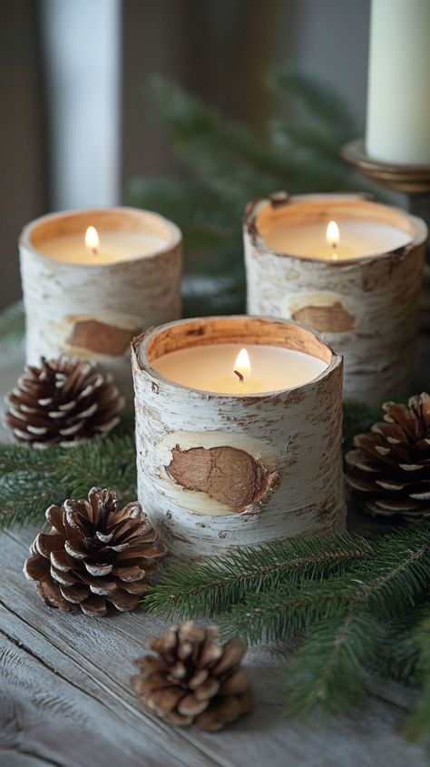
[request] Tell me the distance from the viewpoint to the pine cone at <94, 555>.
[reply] The depth of the pine cone at <94, 555> is 58.9cm.
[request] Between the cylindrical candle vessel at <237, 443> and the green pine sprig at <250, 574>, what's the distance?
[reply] Between the cylindrical candle vessel at <237, 443> and the green pine sprig at <250, 574>, the distance is 5.1cm.
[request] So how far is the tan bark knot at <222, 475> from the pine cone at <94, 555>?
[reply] The Euclidean distance from the tan bark knot at <222, 475> to the pine cone at <94, 555> measures 6.0cm.
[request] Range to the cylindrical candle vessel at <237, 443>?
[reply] Measured from the camera, the cylindrical candle vessel at <237, 443> is 57.6cm away.
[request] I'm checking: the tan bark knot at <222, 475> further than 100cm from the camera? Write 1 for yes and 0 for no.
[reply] 0
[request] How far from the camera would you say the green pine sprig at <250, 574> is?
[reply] As far as I can tell, the green pine sprig at <250, 574> is 58.0cm from the camera.
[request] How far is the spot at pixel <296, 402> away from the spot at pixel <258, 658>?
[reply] The segment joining the spot at pixel <296, 402> and the spot at pixel <258, 658> has a length of 9.9cm.
